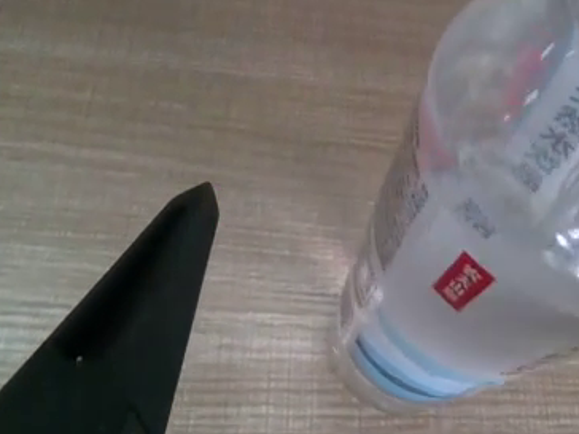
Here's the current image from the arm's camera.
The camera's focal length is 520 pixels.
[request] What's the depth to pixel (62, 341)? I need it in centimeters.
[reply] roughly 8.3 cm
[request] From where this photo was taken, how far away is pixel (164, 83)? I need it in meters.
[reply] roughly 0.265 m
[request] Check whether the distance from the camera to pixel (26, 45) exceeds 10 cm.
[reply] yep
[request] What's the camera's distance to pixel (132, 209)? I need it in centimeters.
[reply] roughly 23.8 cm
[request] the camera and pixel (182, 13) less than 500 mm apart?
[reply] yep
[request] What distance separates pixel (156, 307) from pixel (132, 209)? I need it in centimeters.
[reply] roughly 15.2 cm
